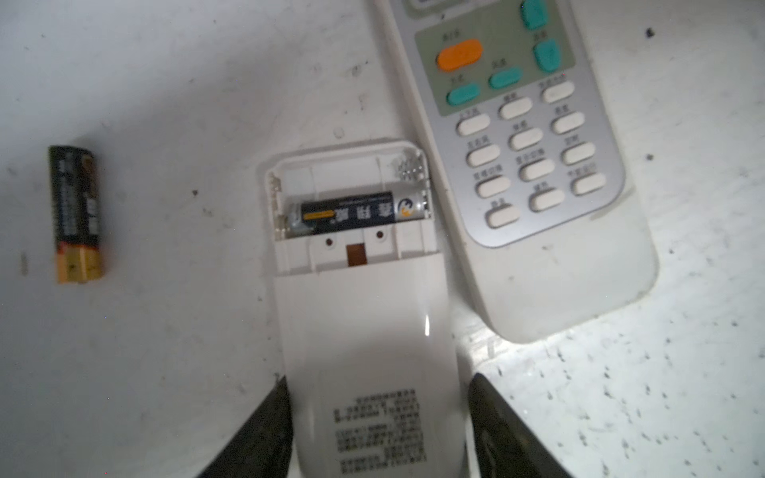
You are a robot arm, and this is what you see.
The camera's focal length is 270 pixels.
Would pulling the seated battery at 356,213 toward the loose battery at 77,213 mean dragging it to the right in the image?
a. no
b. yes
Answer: a.
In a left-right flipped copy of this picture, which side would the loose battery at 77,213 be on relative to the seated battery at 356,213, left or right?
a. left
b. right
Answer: b.
